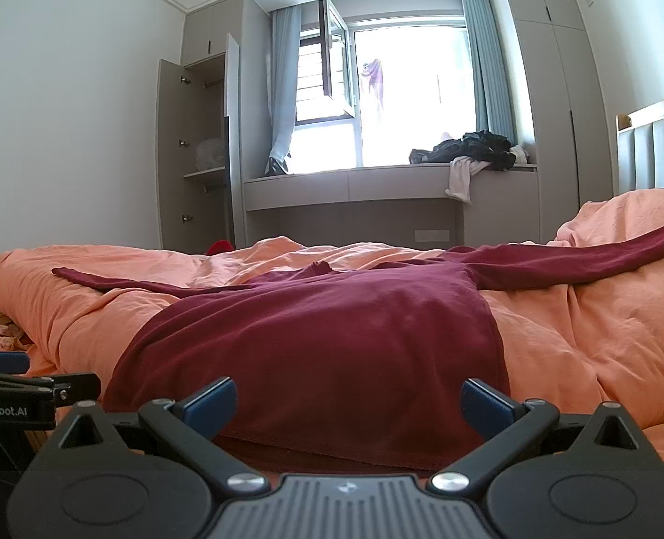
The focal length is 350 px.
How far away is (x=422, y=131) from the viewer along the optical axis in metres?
2.673

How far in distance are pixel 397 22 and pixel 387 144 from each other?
3.698 ft

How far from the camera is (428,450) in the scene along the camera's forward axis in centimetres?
23.4

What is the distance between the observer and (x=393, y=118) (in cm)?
273.9

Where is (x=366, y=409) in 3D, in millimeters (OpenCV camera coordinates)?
(26, 107, 254)

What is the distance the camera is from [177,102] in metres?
2.250

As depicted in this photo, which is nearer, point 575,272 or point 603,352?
point 603,352

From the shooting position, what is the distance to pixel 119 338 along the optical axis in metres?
0.344

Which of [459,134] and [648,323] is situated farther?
[459,134]

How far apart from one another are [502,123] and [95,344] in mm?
2631

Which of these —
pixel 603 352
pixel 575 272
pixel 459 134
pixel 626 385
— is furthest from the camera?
pixel 459 134

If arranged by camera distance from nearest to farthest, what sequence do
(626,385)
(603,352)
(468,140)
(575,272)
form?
(626,385)
(603,352)
(575,272)
(468,140)

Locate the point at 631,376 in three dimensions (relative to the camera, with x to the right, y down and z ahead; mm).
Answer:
(292, 97, 237)

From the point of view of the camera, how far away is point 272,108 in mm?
2549

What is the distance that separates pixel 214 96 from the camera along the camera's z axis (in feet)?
8.657

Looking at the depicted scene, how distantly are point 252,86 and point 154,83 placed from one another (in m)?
0.731

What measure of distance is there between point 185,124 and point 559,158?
8.457 ft

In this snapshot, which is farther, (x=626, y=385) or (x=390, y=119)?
(x=390, y=119)

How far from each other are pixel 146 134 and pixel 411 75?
2165 millimetres

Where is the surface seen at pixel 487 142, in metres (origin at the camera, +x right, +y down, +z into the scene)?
(0.911, -0.781, 1.859)

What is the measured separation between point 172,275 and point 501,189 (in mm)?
1783

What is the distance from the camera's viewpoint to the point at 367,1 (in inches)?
90.86

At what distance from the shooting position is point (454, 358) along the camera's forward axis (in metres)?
0.269
